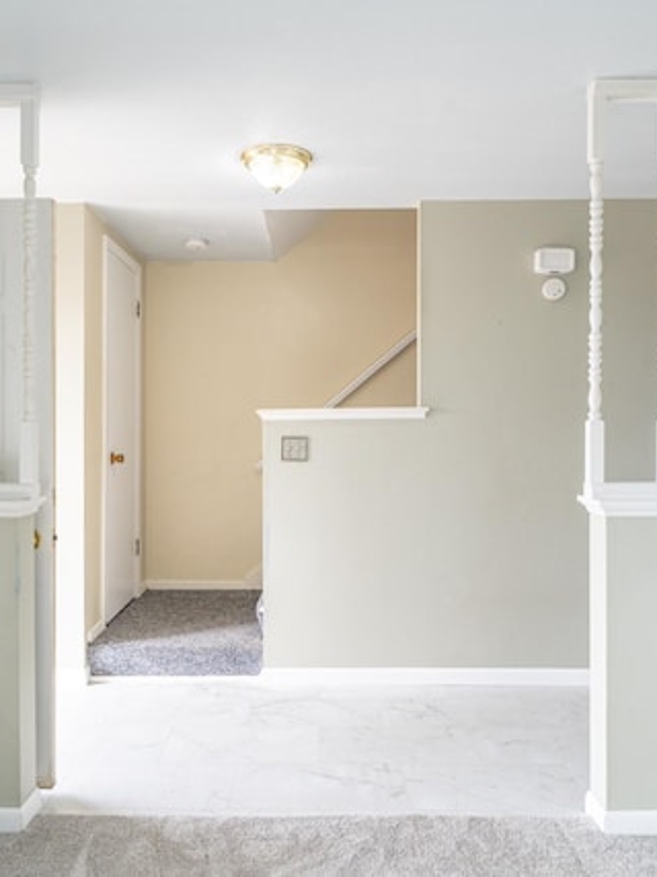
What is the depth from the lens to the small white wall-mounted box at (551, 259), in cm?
377.0
